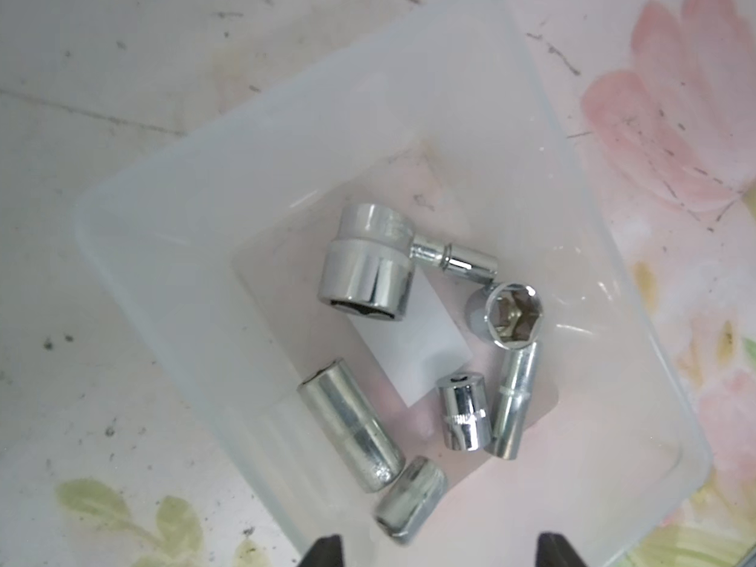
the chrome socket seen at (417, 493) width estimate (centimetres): 2
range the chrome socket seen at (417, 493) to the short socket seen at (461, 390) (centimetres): 4
